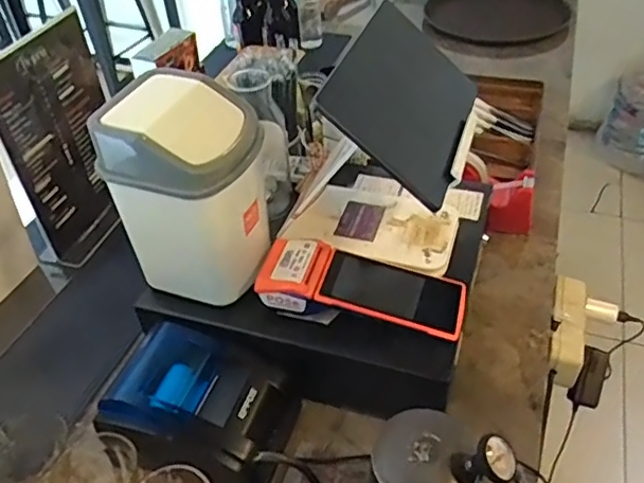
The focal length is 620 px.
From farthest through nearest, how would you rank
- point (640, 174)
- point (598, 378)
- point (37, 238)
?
point (640, 174)
point (37, 238)
point (598, 378)

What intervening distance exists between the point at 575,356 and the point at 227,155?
1.598 feet

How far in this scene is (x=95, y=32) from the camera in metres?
2.381

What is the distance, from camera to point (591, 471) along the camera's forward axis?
1564mm

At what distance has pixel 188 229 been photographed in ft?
2.099

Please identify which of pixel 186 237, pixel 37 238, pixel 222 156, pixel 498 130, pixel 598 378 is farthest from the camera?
pixel 498 130

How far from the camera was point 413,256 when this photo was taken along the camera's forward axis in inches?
27.66

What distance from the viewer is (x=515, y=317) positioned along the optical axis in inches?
30.71

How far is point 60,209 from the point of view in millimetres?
882

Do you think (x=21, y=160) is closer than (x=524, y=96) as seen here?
Yes

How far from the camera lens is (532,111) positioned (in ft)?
3.469

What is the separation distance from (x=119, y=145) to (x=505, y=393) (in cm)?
50.2

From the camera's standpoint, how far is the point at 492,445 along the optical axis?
494mm

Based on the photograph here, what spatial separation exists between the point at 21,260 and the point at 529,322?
27.18 inches

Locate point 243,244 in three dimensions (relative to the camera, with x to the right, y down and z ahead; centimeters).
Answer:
(-8.3, 0.3, 64.8)

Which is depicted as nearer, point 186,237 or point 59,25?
point 186,237

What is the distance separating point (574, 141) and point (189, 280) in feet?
6.920

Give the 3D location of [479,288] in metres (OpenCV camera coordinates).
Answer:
(0.208, 0.062, 0.816)

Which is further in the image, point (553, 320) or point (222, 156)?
point (553, 320)

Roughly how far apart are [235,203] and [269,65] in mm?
322

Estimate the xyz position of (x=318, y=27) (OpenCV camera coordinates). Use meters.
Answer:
(-0.008, -0.464, 1.321)

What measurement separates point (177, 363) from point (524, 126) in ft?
2.382

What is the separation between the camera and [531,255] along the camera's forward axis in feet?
2.810
